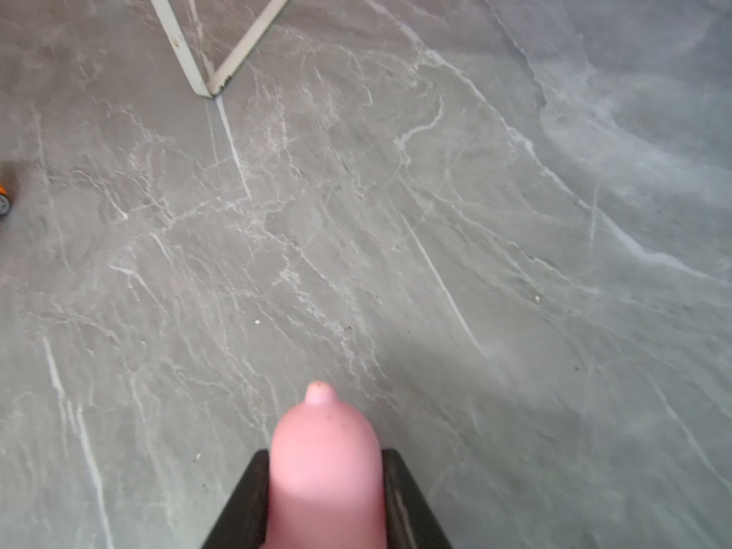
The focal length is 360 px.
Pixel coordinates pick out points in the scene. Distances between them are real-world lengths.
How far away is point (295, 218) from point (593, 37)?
195mm

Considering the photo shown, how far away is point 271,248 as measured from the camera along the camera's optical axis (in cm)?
16.9

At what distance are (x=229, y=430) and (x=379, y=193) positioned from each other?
119 millimetres

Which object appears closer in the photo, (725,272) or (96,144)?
(725,272)

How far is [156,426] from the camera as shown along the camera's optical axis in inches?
5.45

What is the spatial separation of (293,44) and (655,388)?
9.97 inches

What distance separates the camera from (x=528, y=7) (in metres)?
0.232

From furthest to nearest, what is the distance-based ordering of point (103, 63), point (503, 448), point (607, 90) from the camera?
point (103, 63) > point (607, 90) > point (503, 448)

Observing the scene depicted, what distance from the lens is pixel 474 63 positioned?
21.4cm

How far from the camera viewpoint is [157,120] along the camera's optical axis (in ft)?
0.696

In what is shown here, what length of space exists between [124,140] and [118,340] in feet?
0.411

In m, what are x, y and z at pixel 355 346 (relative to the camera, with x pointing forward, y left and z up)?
(0.148, 0.005, -0.027)

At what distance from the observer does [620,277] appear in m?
0.156

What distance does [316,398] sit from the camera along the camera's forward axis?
90 mm

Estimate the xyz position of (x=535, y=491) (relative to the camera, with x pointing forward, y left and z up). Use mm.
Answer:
(127, -54, -65)

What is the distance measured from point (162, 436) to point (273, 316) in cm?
6.0

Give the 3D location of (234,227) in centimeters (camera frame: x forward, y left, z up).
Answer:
(17.6, 6.7, 2.2)

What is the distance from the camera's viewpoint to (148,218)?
0.181 m

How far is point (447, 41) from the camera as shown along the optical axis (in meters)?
0.224

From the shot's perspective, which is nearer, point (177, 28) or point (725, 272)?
point (725, 272)

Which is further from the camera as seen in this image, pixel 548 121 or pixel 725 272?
pixel 548 121

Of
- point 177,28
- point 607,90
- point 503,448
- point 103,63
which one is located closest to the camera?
point 503,448

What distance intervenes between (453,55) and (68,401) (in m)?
0.259
